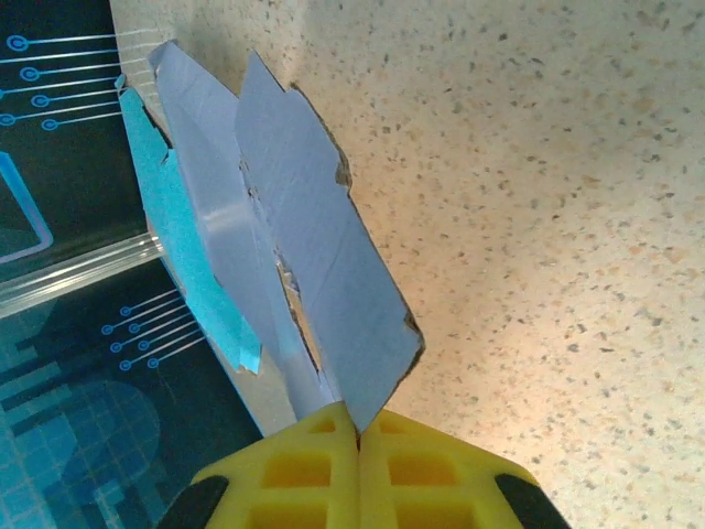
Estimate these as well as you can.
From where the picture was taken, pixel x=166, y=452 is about 69.1 cm away.
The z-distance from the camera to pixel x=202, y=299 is 53.0 cm.
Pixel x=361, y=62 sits 18.0 cm from the camera.
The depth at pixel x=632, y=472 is 15.4 cm.
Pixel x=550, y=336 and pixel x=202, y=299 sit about 45.3 cm from each other.
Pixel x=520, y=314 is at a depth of 16.7 cm.
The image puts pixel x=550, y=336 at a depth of 16.0 cm.
